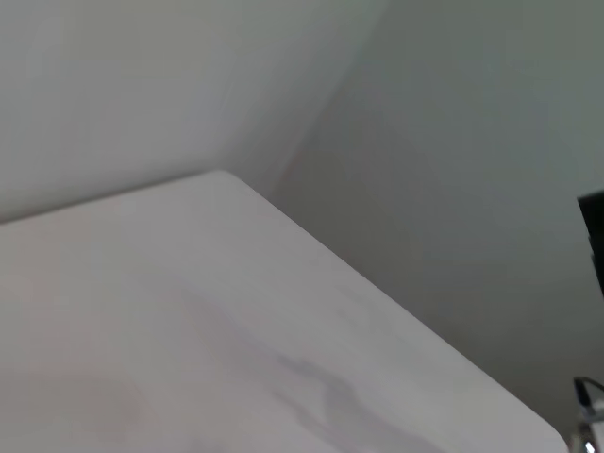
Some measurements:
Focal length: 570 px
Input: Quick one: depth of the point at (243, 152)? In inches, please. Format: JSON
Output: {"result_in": 32.8}
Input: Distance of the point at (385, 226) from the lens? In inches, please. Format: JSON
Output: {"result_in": 39.2}
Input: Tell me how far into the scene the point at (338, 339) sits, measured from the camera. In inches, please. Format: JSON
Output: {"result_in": 24.7}
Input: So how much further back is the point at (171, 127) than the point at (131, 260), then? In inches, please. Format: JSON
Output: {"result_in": 3.2}
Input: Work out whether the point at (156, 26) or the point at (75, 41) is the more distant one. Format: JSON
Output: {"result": "point at (156, 26)"}
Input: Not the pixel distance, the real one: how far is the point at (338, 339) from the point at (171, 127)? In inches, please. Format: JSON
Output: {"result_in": 11.5}
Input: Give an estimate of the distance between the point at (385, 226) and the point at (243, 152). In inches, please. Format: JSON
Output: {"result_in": 11.9}
